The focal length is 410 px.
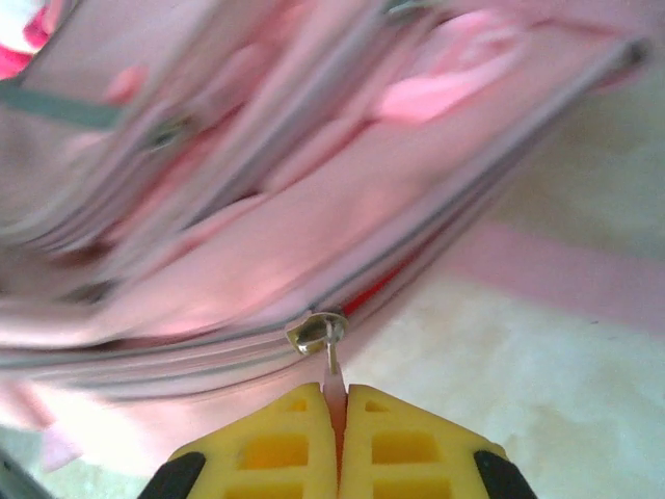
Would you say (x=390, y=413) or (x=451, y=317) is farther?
(x=451, y=317)

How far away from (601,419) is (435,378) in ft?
0.22

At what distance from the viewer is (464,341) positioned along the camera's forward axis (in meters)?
0.19

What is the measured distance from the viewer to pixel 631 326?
6.20 inches

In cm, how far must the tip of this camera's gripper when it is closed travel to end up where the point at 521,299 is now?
11.9

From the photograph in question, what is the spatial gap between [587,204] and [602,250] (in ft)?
0.07

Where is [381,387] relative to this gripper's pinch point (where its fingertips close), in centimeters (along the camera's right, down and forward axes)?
(2.4, 3.2, 11.3)

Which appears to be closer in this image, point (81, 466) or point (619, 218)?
point (619, 218)

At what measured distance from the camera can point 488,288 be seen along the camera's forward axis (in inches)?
7.31

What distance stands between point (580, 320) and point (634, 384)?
0.03 meters

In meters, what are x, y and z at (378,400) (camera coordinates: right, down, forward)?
(0.009, 0.029, 0.082)

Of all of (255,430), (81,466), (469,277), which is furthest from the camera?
(81,466)

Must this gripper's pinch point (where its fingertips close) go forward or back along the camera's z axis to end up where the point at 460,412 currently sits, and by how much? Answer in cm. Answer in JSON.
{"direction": "forward", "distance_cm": 9.2}

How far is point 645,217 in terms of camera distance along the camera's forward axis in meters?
0.16

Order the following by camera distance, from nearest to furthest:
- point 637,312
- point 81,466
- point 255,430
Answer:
point 255,430 < point 637,312 < point 81,466

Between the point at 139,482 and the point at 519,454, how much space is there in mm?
256

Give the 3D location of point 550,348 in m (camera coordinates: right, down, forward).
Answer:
(0.091, 0.040, 0.170)

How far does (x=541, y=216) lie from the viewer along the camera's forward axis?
178 millimetres

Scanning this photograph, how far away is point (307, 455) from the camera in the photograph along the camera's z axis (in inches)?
2.54

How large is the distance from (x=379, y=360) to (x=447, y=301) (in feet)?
0.15

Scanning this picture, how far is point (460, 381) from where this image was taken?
187 millimetres

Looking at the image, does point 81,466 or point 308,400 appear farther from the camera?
point 81,466

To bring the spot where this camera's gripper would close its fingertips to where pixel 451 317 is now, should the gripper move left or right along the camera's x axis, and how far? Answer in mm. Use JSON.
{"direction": "right", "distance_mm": 55}

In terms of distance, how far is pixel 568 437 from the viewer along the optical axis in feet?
0.54

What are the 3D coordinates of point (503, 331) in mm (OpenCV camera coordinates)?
(76, 34, 180)

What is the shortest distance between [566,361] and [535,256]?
45 mm

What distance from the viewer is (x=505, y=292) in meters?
0.18
